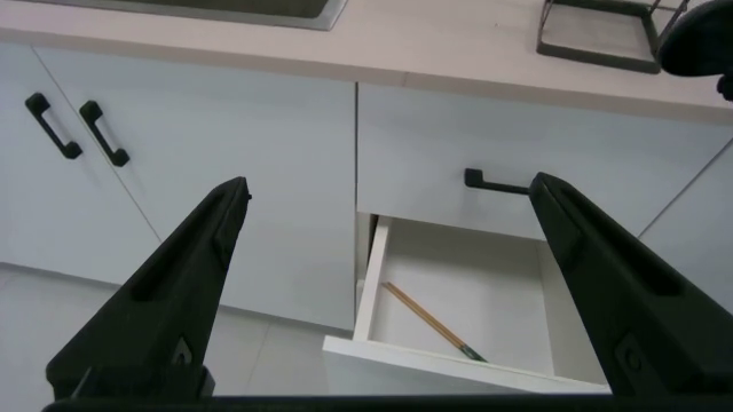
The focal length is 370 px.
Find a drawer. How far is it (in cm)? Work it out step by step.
Pixel: (630, 158)
Edges: (359, 150), (683, 188)
Span in pixels = √((683 - 359)² + (188 - 150)²) = 326 px
True span ≈ 34.9 cm
Distance from the camera = focal length · true span / span in pixels = 370 · 34.9 / 326 = 39.6 cm
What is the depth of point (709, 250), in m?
0.447
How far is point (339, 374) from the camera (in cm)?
42.6
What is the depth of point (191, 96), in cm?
41.2
